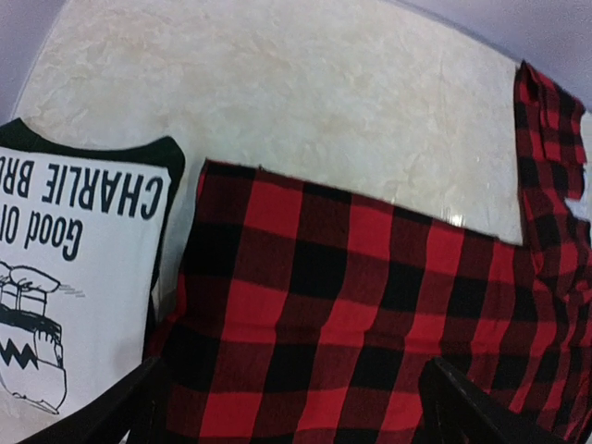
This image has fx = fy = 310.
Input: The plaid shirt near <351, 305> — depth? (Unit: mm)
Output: Around 231 mm
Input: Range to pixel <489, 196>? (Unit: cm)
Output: Around 28.1 cm
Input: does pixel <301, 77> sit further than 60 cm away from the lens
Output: No
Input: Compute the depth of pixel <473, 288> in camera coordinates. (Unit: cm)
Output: Around 26.1 cm
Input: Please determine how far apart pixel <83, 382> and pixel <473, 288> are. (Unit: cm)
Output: Around 34.3 cm
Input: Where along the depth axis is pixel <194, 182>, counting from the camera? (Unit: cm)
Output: Around 23.6 cm
